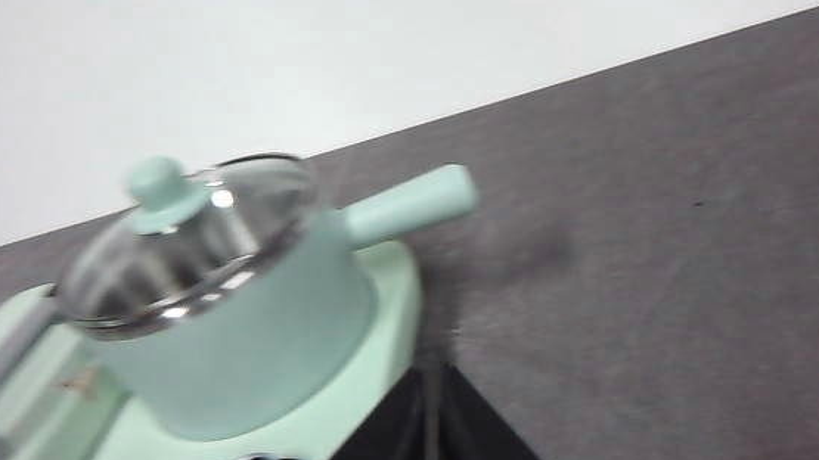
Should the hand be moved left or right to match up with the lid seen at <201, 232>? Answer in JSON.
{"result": "left"}

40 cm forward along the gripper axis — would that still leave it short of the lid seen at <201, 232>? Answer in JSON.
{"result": false}

